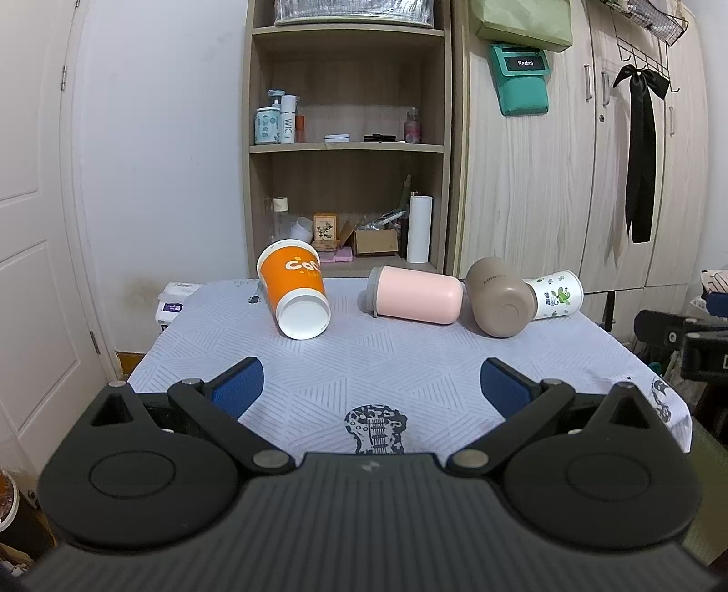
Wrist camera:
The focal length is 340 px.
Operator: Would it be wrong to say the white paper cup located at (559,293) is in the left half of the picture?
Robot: Yes.
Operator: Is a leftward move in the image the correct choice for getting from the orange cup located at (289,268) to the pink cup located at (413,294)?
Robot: No.
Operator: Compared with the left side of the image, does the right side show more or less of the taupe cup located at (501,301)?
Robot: More.
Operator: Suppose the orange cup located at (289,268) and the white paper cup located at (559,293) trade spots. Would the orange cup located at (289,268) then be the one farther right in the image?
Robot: Yes.
